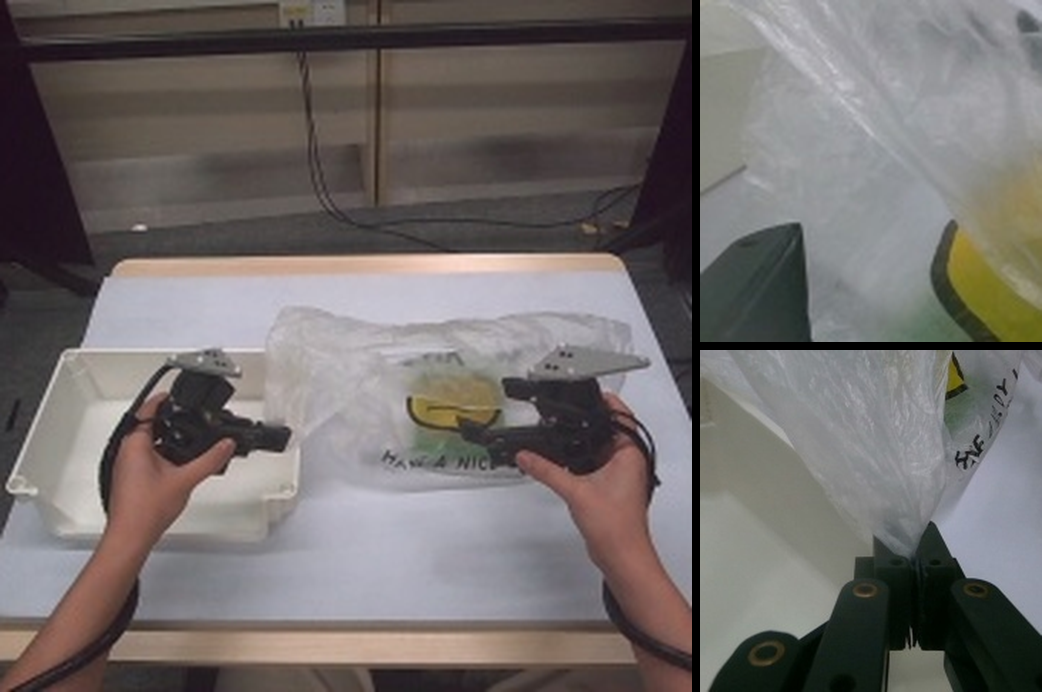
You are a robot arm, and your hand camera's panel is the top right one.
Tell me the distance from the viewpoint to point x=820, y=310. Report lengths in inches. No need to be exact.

9in

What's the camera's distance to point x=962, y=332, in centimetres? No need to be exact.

21cm

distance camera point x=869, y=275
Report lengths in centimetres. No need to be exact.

24cm

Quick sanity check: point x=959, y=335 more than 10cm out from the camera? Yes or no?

yes

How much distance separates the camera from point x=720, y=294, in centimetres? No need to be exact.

8cm

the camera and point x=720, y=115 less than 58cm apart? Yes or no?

yes

